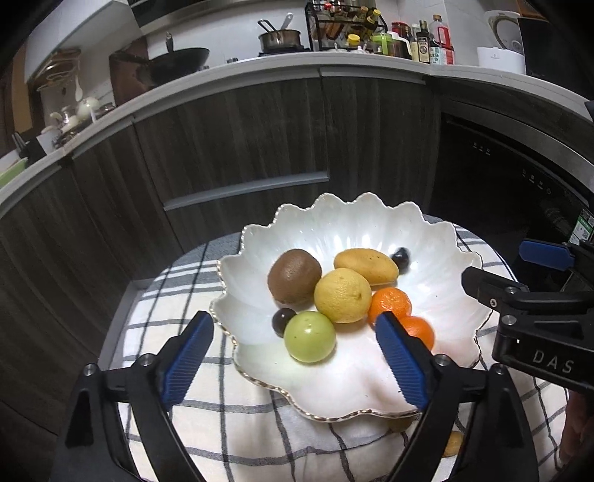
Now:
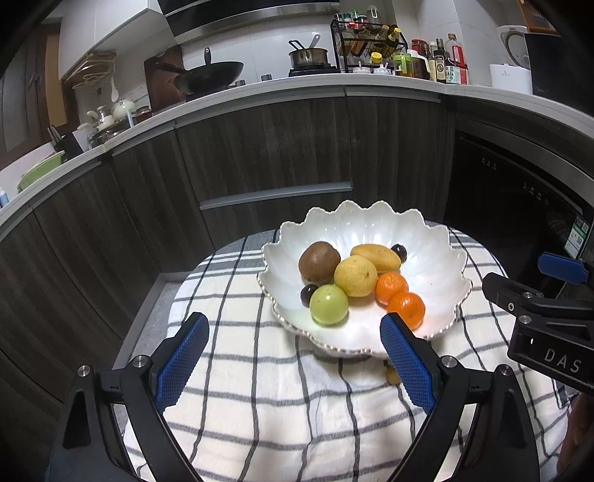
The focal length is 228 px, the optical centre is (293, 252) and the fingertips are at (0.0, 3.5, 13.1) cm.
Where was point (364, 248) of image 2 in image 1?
[350, 256]
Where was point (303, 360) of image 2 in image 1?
[281, 411]
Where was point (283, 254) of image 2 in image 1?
[247, 269]
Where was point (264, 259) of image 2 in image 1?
[222, 277]
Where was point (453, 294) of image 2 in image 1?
[470, 312]
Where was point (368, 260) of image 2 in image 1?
[358, 273]
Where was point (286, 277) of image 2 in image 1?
[252, 298]
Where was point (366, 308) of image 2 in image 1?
[358, 335]
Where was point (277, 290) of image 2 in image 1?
[239, 319]
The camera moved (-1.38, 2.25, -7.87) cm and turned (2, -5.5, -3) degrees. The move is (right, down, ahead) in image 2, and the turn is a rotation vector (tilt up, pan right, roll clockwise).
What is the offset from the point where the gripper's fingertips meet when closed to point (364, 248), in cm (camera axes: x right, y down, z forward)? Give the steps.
In image 1: (350, 256)
Lens distortion: small
Without the rotation = (350, 256) rotated by (-2, 5.5, 3) degrees = (373, 268)
Parallax in y = 268 - 248 = 20 px
Pixels from centre = 268 - 252 = 16 px
Depth = (focal length · move down - pixels from centre · move ahead) / parallax = (228 · 2.25 - 16 · (-7.87)) / 20 = (513 - (-125.92)) / 20 = 638.92 / 20 = 31.9 cm
Right of the camera ≈ 10.1 cm
Down from the camera ≈ -0.5 cm
From the fingertips = (right, down, depth) - fingertips = (10.1, -0.5, 31.9) - (0.0, 3.5, 13.1) = (10.1, -4.0, 18.8) cm
Between the fingers? no
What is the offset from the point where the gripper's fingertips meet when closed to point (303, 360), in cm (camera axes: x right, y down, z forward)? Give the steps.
In image 1: (281, 411)
Lens distortion: too large to triangulate
Depth ≈ 23.8 cm
Right of the camera ≈ 1.1 cm
Down from the camera ≈ 12.2 cm
From the fingertips = (right, down, depth) - fingertips = (1.1, 12.2, 23.8) - (0.0, 3.5, 13.1) = (1.1, 8.7, 10.7) cm
Between the fingers? no
